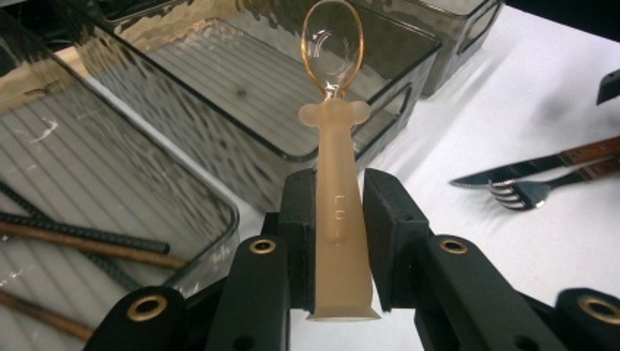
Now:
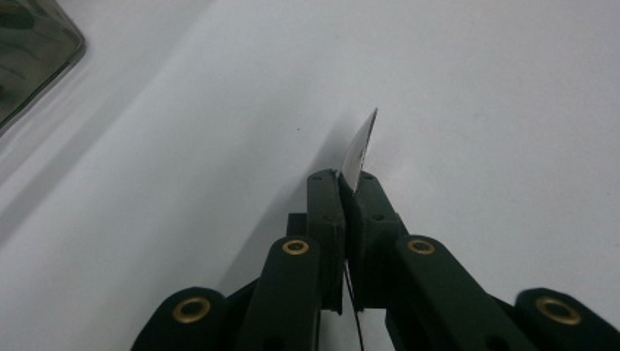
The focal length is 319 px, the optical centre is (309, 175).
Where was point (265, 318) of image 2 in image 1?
on the gripper
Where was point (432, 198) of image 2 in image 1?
out of view
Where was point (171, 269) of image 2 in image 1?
out of view
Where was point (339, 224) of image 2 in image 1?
on the gripper
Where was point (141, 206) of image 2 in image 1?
out of view
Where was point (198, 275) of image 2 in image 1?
out of view
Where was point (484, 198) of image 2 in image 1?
out of view
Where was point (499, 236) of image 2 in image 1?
out of view
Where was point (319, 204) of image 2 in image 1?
on the gripper
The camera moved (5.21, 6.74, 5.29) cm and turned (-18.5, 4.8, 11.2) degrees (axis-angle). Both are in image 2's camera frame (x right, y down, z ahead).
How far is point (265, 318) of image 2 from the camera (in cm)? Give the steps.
In image 1: it moves with the camera, so can't triangulate
Estimated depth ≈ 5.2 cm
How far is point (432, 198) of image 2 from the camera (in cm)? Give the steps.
In image 1: out of view, so can't triangulate
Estimated depth ≈ 12.3 cm
